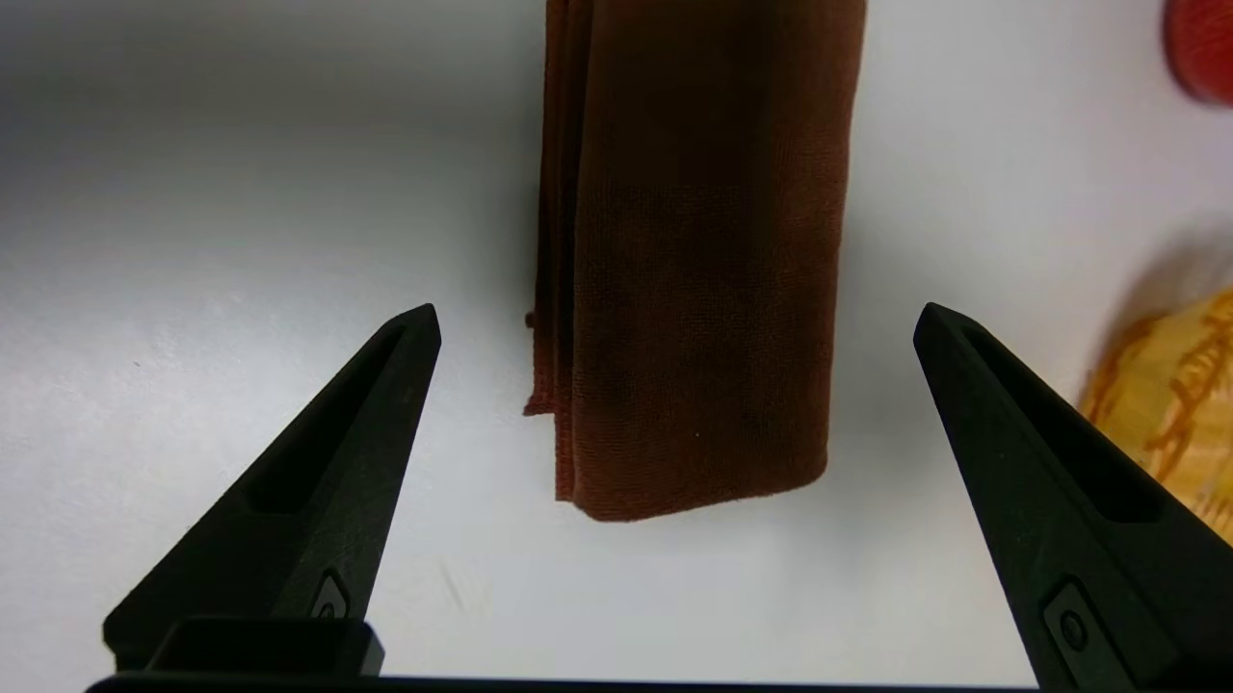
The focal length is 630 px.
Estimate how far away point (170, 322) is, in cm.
18.0
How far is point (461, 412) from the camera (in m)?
0.21
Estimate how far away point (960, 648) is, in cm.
30.9
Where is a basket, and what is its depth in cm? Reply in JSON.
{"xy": [1181, 404], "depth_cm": 25.0}
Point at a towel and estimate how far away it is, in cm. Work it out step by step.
Pixel: (698, 261)
Opposite edges: (539, 248), (837, 267)
Size in pixels = √((837 - 539)² + (267 - 248)²) = 299 px
True size ≈ 9.5 cm
Distance from the camera = focal length × true size / size in pixels = 630 × 9.5 / 299 = 20.0 cm
